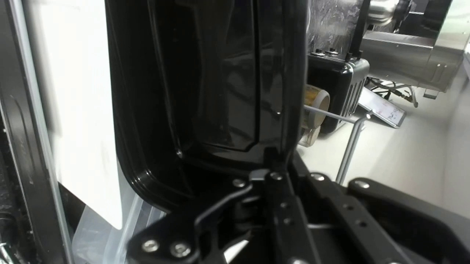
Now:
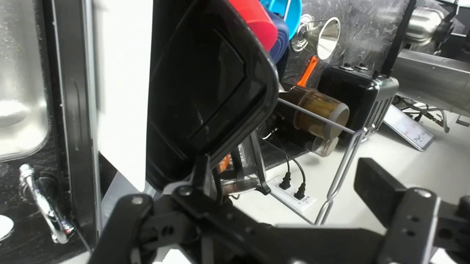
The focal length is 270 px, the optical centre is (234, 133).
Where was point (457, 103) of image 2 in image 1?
[422, 79]
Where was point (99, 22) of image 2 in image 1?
[34, 18]
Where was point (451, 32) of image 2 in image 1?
[409, 10]
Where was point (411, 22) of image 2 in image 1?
[372, 3]
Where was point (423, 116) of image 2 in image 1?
[391, 93]
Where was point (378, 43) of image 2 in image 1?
[343, 26]
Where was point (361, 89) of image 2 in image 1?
[336, 74]
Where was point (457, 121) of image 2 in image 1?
[424, 95]
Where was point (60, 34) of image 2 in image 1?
out of view
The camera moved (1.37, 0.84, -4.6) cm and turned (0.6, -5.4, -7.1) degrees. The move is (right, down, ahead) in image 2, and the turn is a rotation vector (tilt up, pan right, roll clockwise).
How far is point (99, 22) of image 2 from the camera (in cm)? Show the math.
Match in image 1: (34, 18)
Lens distortion: small
Without the rotation = (34, 18) rotated by (-0.6, 5.4, 7.1) degrees = (86, 7)
Shift in y = 7 - 22 = -15 px
Pixels from centre = 7 - 133 = -126 px
Depth = (focal length * move down - pixels from centre * move ahead) / shift = (270 * 0.84 - (-126) * (-4.6)) / (-15) = (226.8 - 579.6) / (-15) = -352.8 / (-15) = 23.5 cm
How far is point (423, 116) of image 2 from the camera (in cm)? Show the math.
Match in image 1: (391, 93)
Lens distortion: small
Without the rotation = (391, 93) rotated by (-0.6, 5.4, 7.1) degrees = (431, 116)
Shift in x = 431 - 423 = 8 px, too small to triangulate
Depth by eye ~ 159.1 cm
